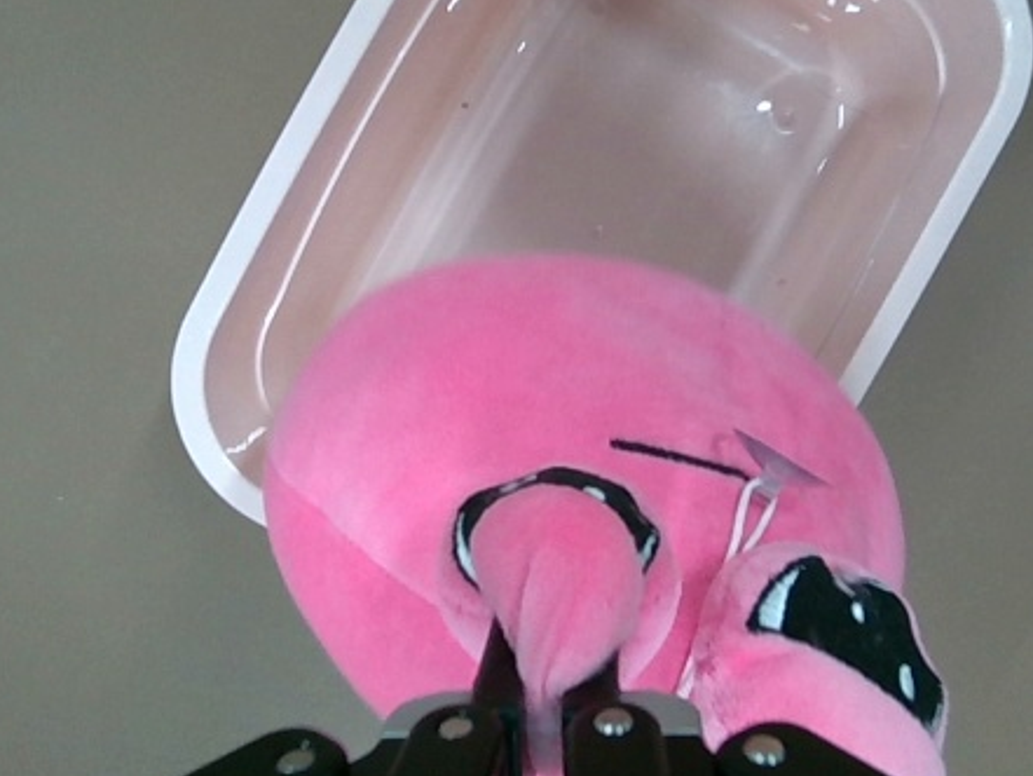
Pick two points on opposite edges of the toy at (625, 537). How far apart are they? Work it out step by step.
Physical size ≈ 16.2 cm
Edges: (281, 570), (899, 511)
Size in pixels = √((899 - 281)² + (570 - 511)²) = 621 px
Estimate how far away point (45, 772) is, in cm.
48.0
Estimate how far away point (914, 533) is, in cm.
49.8
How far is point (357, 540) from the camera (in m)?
0.226
